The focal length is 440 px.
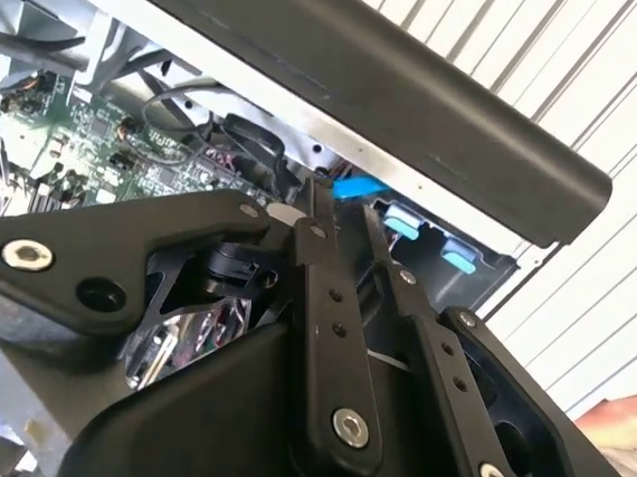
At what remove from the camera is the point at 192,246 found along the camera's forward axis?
9.5 centimetres

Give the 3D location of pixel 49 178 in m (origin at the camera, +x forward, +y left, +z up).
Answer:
(0.353, 0.216, 0.048)

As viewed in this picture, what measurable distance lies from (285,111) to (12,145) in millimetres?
289

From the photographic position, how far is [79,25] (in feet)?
0.729

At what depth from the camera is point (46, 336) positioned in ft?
0.212

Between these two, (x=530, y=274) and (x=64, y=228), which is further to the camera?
(x=530, y=274)

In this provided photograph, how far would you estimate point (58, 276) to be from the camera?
0.068 meters

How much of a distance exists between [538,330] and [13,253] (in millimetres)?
423

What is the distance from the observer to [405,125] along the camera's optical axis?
16.3cm

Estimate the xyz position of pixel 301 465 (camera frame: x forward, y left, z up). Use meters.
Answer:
(0.063, 0.002, -0.032)

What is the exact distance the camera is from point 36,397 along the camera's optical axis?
6.3 centimetres

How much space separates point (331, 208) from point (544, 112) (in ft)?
0.796

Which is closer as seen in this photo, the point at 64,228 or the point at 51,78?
the point at 64,228

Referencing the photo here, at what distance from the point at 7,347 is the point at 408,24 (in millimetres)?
296

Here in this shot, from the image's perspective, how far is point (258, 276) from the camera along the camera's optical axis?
0.113 metres

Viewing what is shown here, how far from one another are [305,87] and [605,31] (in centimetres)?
24.2

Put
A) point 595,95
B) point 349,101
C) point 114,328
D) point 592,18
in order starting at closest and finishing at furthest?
point 114,328
point 349,101
point 592,18
point 595,95

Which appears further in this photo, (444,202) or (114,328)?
(444,202)

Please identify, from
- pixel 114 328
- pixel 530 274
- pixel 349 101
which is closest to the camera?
pixel 114 328

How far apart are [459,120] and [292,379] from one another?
0.401ft

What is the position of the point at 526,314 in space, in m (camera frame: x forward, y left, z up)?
(0.394, -0.187, -0.068)

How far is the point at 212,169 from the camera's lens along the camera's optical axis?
336 millimetres

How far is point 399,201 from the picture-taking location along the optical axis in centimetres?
19.4
